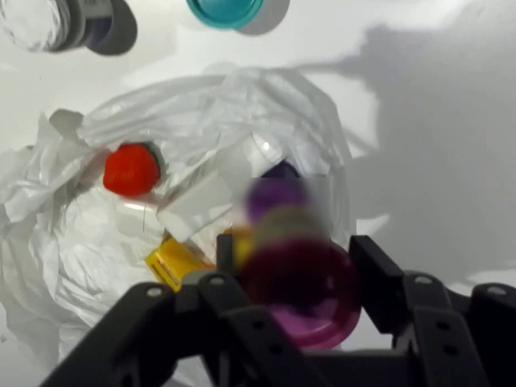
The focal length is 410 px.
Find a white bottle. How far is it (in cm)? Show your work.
Position in the image: (194, 204)
Opposite edges: (166, 229), (268, 141)
Size in pixels = √((268 - 166)² + (229 - 141)²) = 135 px
True size ≈ 10.5 cm
Distance from the camera = focal length × true size / size in pixels = 410 × 10.5 / 135 = 31.9 cm
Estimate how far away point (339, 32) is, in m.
0.30
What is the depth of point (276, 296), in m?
0.15
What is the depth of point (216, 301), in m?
0.11
